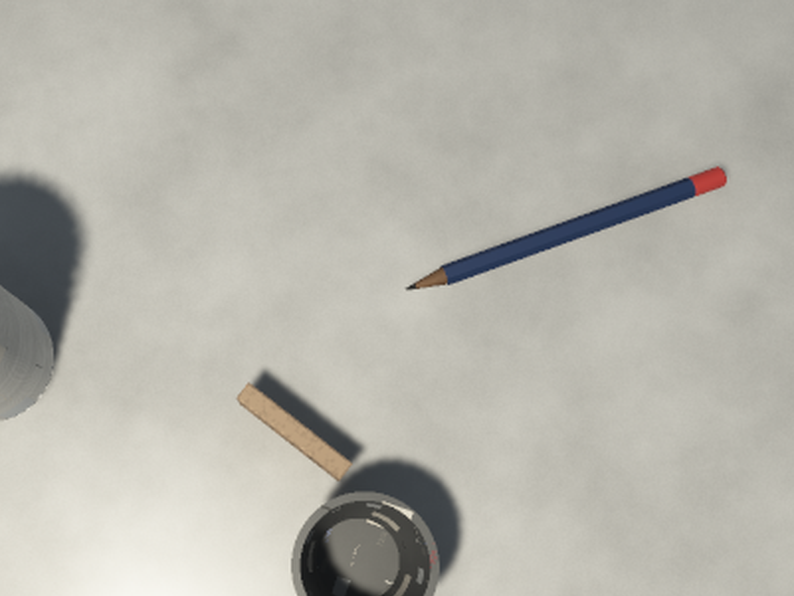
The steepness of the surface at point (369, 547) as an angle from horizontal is 0 degrees.
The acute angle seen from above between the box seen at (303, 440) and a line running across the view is 37 degrees.
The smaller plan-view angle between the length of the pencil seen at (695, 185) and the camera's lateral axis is 21 degrees.
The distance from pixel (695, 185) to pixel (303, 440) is 19.7 centimeters.
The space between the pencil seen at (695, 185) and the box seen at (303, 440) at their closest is 7.2 centimeters.
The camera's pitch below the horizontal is 79 degrees.
